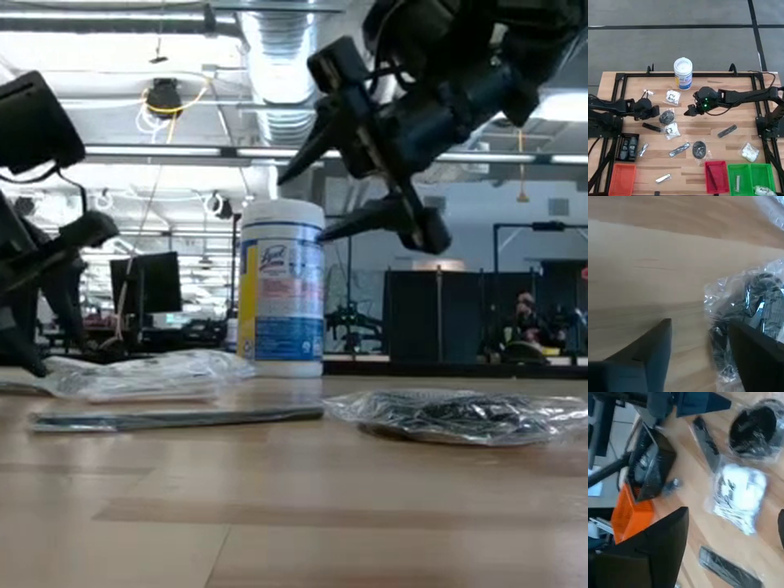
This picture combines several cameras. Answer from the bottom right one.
tool-frame planar TCP move to the dark packet near (759, 425) ... right 46 millimeters, then up 36 millimeters
the slim black stick near (706, 439) L/R of the gripper ... left
the dark packet near (759, 425) forward distance from tips along the gripper's axis ... 161 millimeters
forward reach from fingertips to the slim black stick near (706, 439) ... 250 millimeters
